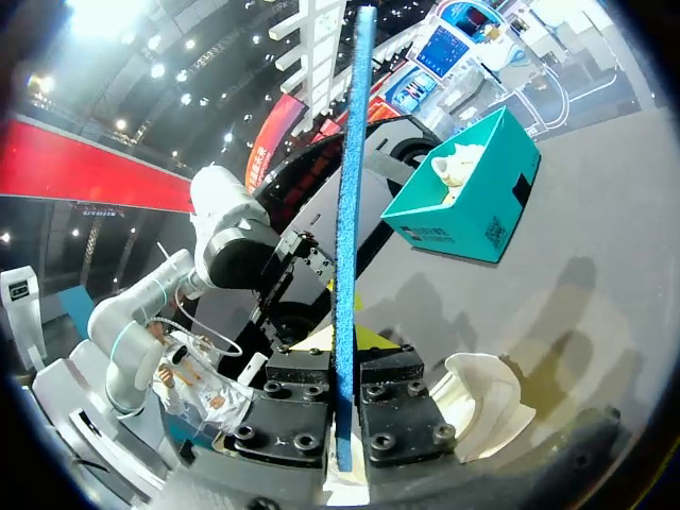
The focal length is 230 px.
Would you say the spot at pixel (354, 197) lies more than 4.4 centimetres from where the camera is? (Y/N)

Y.

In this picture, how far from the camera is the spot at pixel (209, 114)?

429 centimetres.

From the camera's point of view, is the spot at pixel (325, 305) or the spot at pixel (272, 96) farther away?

The spot at pixel (272, 96).

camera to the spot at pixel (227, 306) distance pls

246 centimetres.

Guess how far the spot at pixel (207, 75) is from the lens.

336 centimetres.

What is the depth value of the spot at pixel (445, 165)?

57 centimetres.

